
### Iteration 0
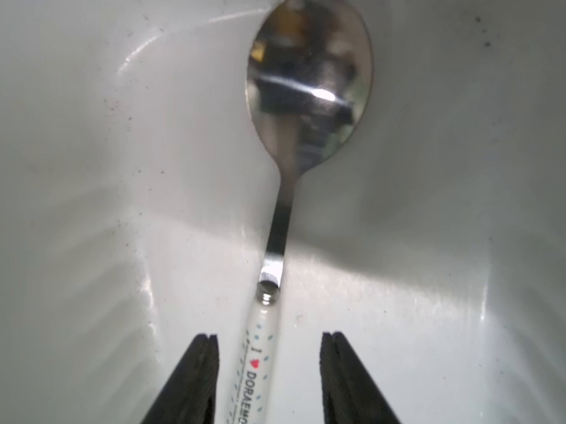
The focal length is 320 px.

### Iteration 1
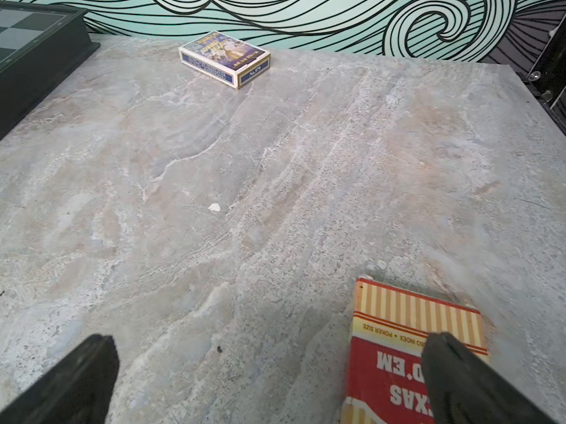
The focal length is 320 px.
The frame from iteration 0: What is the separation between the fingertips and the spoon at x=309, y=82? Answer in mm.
74 millimetres, roughly.
